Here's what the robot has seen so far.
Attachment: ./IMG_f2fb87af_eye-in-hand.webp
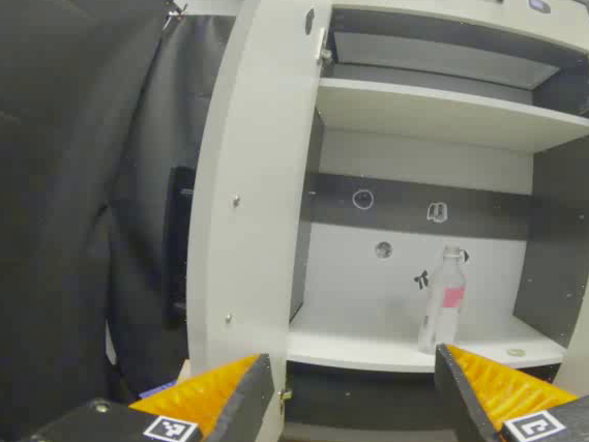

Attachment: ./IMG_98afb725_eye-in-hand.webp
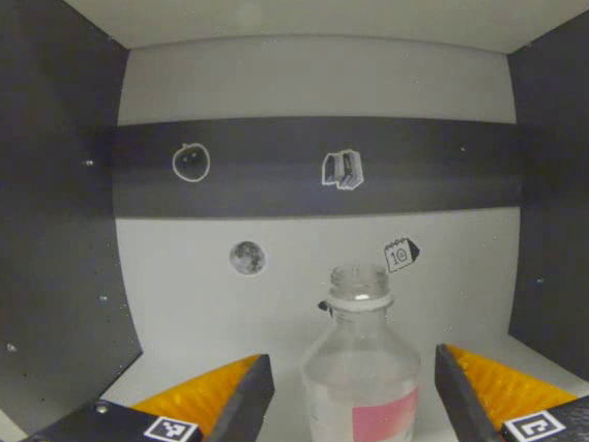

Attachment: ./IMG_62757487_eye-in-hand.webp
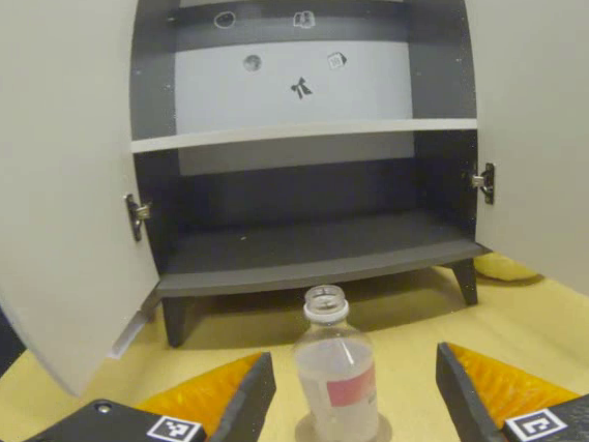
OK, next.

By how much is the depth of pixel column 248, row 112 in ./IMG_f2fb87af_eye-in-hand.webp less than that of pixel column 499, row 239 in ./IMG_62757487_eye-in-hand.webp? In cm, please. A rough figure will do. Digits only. 18
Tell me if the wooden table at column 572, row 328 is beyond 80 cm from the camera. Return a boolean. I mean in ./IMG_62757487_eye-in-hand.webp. False
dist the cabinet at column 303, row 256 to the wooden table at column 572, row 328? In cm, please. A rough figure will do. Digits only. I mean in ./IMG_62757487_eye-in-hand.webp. 47
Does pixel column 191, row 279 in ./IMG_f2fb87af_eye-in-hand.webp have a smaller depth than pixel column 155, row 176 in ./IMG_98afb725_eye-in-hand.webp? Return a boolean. True
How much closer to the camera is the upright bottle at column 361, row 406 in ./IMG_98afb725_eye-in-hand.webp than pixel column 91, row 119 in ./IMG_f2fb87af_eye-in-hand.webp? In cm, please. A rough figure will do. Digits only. 75
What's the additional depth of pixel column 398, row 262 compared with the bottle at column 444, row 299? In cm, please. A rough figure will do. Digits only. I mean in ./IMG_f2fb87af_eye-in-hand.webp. 24
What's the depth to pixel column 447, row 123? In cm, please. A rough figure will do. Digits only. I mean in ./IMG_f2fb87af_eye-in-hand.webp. 57
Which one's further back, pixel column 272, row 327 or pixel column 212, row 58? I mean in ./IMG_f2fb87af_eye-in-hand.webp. pixel column 212, row 58
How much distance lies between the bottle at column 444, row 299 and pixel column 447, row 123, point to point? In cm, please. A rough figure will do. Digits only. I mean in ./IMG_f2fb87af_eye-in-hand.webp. 38
